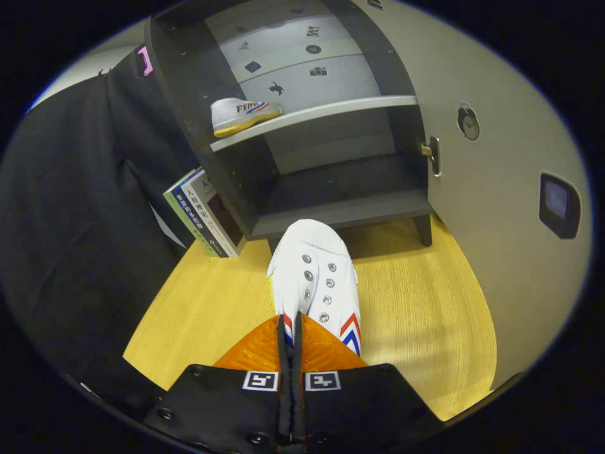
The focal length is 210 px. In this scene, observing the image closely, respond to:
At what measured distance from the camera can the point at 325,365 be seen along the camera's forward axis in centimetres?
7.5

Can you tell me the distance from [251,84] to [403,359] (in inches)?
28.14

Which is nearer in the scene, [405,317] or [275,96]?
[405,317]

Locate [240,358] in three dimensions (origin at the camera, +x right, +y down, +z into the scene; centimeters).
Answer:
(-3.0, 7.3, 7.8)

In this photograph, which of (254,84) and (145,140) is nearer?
(254,84)

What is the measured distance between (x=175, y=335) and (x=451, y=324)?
532 mm

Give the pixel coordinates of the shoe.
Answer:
(314, 277)

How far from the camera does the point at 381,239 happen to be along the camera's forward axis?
387 millimetres

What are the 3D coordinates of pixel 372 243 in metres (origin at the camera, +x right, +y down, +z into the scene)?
(0.138, 0.036, 0.387)

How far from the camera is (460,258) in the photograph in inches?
11.26

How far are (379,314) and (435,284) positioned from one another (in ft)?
0.359

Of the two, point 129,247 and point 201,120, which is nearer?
point 201,120

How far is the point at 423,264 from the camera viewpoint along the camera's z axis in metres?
0.309

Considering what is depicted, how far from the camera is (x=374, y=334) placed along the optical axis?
250 millimetres

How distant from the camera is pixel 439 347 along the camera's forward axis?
0.620 feet

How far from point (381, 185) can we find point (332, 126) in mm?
238

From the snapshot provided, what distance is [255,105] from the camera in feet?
0.945

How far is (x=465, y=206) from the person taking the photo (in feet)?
0.575
